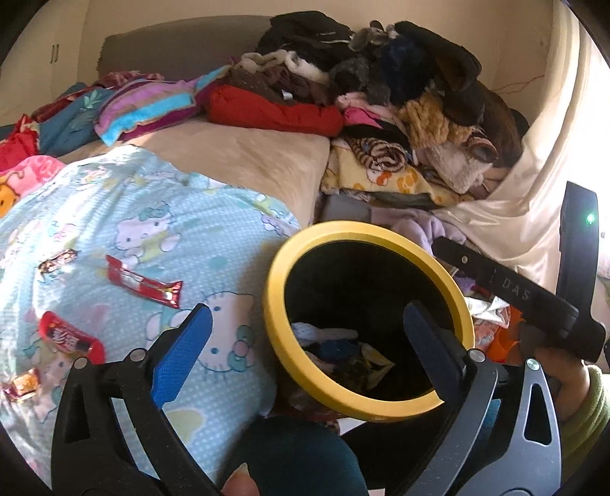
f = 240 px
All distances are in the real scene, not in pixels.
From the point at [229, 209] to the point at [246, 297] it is 0.143 m.
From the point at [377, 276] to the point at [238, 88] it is 0.748 m.
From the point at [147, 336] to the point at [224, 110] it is 0.741 m.
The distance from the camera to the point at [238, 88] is 0.666 m.
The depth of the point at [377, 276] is 0.375 m.
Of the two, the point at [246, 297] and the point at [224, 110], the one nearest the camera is the point at [246, 297].
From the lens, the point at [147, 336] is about 0.171 m away.
